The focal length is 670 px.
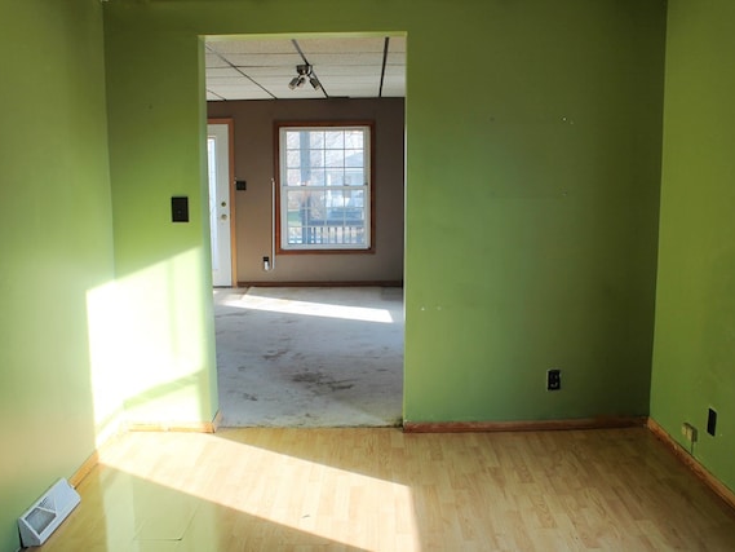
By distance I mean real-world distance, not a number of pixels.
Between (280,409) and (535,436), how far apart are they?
1411 mm

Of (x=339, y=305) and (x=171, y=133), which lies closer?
(x=171, y=133)

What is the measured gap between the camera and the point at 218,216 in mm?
7892

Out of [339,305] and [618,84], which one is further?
[339,305]

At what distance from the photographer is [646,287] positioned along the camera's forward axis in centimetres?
341

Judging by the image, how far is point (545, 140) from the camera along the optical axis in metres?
3.33

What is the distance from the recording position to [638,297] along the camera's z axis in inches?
135

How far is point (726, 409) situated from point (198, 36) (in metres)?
2.89

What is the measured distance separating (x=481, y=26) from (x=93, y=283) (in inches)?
87.8

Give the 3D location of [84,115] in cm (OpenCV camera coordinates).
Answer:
(-130, -74, 305)

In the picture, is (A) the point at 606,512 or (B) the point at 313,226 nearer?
(A) the point at 606,512

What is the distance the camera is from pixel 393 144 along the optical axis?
7765 millimetres

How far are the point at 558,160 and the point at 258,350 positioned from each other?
2.76 meters

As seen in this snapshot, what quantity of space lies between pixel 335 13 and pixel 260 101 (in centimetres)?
464

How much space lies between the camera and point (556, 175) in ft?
11.0

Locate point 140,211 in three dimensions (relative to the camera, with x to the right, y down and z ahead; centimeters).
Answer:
(-115, -33, 336)

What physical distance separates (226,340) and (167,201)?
89.5 inches

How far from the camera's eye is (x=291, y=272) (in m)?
7.98

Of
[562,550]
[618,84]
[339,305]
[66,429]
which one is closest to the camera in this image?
[562,550]

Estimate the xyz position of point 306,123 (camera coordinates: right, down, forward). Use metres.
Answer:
(-0.70, -1.76, 7.69)

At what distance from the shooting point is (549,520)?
2.57 metres

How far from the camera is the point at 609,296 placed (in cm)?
342

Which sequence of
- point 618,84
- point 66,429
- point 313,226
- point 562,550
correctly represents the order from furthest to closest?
point 313,226 → point 618,84 → point 66,429 → point 562,550
